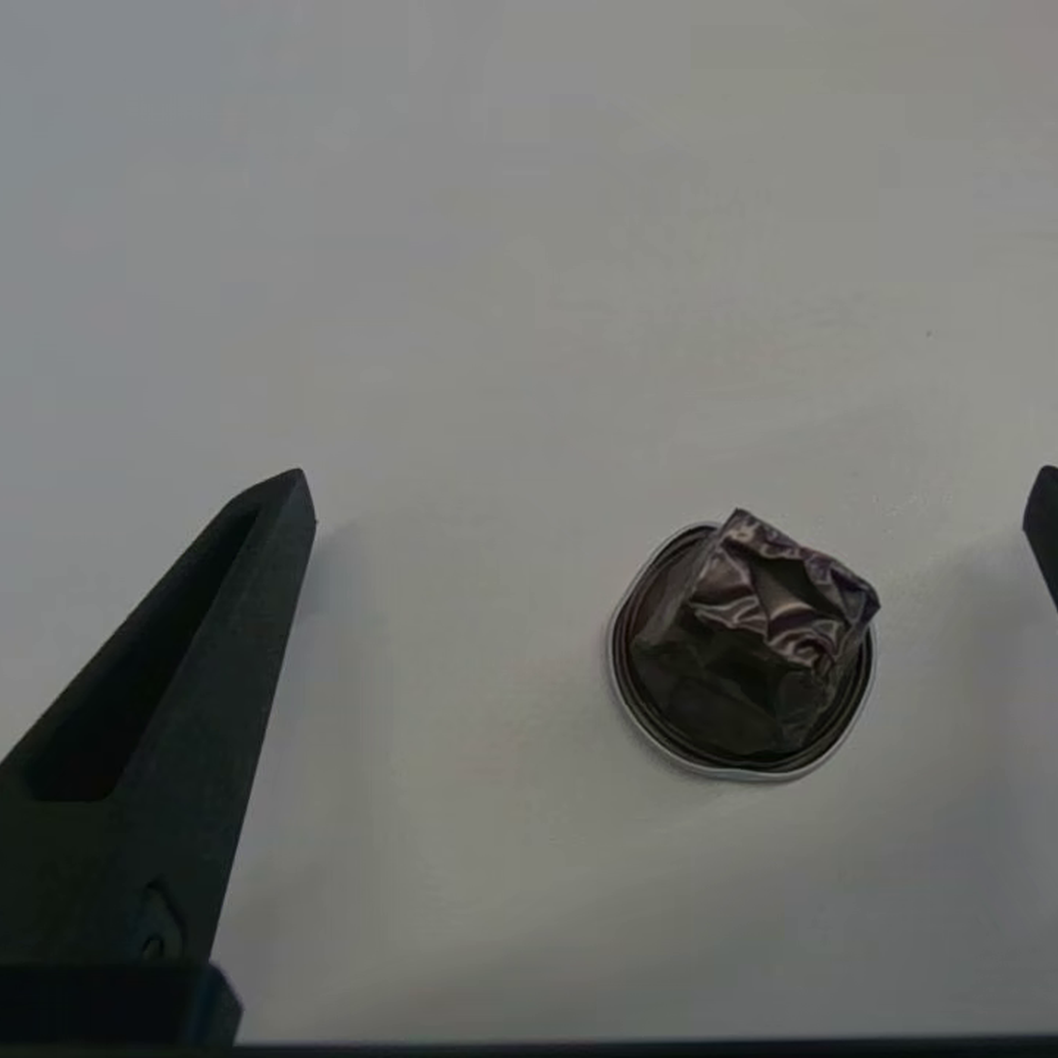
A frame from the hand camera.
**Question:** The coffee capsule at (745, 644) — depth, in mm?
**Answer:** 106

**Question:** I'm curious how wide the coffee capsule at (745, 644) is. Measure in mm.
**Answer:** 34

